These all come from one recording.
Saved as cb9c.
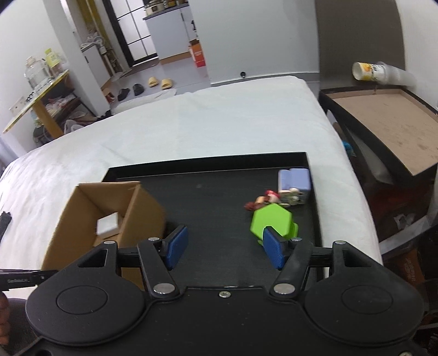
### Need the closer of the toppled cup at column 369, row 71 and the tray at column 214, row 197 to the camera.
The tray, it seems.

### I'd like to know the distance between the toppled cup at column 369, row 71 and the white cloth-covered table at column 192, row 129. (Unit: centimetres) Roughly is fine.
58 cm or so.

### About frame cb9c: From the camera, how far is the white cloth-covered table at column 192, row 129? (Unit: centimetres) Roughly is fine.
About 48 cm.

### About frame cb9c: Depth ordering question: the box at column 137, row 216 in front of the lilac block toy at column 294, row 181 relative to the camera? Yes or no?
yes

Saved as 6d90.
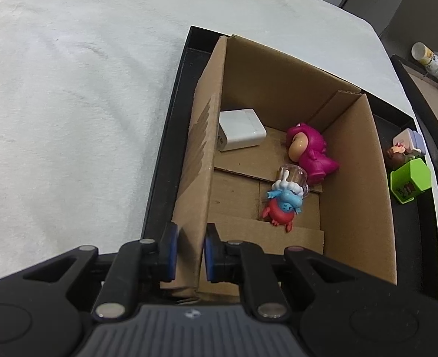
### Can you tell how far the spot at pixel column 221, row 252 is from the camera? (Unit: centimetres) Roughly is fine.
The camera is 11 cm from the spot at pixel column 221, row 252.

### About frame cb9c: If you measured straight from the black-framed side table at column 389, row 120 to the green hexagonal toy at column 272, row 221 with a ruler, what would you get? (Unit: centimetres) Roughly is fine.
Roughly 46 cm in a straight line.

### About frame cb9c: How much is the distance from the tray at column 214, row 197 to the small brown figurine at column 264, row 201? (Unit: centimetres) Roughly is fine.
10 cm

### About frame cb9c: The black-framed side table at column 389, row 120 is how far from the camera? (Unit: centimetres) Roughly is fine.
I'd say 40 cm.

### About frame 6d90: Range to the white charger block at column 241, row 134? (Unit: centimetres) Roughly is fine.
I'd say 26 cm.

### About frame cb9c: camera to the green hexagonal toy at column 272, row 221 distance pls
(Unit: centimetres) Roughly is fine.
24 cm.

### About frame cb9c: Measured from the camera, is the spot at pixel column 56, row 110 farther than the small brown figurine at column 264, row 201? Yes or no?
yes

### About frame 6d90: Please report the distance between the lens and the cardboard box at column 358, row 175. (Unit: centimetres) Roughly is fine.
23 cm or so.

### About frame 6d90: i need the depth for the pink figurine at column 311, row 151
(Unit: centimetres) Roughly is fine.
26 cm or so.

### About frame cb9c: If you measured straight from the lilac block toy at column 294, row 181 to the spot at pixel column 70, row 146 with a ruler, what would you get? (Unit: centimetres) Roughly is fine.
Somewhere around 78 cm.

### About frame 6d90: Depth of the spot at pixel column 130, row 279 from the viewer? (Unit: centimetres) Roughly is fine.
It's about 7 cm away.

